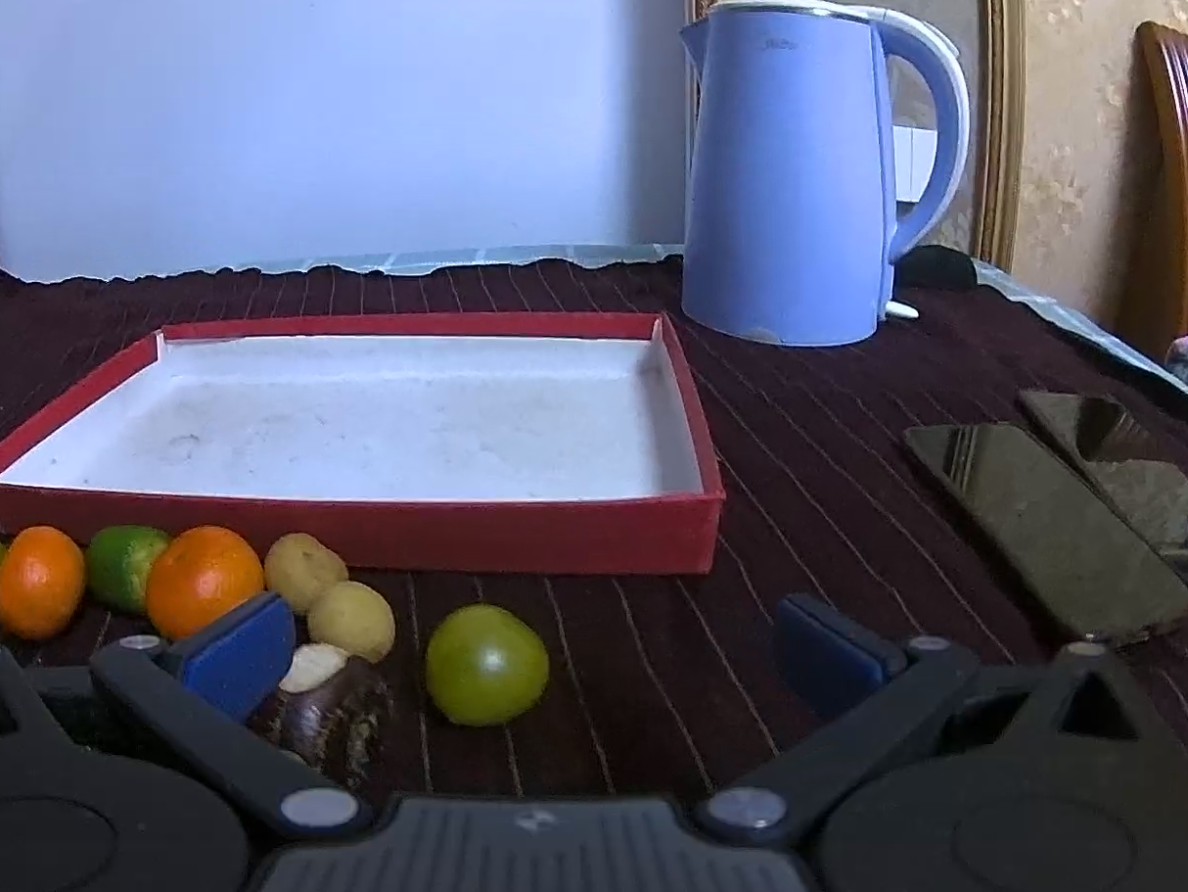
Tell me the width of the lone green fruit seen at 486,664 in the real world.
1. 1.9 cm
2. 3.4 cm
2

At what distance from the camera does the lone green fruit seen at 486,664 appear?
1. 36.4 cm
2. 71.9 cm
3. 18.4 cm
3

